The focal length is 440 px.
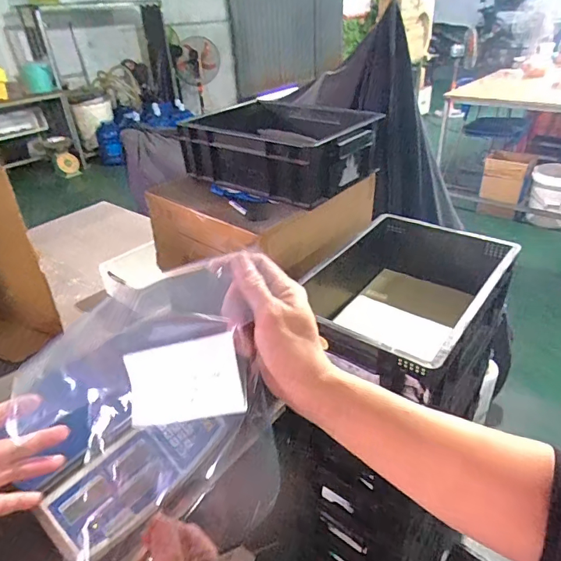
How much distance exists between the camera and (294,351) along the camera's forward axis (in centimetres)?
31.9

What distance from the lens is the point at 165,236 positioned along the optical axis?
0.882 metres

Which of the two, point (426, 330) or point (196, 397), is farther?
point (426, 330)

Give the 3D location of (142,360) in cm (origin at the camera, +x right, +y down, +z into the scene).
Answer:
(-11.6, 6.7, 36.8)

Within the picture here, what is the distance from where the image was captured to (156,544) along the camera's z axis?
0.983 feet

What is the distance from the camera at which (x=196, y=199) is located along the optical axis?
0.834 meters

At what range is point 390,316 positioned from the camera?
0.765 m

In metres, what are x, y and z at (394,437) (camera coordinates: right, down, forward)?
(0.082, 0.113, 0.314)

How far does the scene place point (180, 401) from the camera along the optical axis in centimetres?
34.4

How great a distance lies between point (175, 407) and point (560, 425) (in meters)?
1.779

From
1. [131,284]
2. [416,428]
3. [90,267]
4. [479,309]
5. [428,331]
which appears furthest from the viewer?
[90,267]

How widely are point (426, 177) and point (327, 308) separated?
0.551m

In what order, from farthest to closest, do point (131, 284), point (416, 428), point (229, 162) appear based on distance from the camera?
point (131, 284) > point (229, 162) > point (416, 428)

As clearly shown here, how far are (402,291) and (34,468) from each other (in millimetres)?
654

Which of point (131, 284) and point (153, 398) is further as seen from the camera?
point (131, 284)

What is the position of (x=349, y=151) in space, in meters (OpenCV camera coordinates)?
(0.119, -0.223, 0.756)

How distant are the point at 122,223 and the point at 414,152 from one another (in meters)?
0.956

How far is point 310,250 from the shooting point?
89.6 centimetres

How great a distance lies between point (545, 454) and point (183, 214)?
665 millimetres

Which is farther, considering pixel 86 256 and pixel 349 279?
pixel 86 256

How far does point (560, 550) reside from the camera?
289mm

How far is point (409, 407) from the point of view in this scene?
324 millimetres

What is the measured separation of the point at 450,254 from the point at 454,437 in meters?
0.571
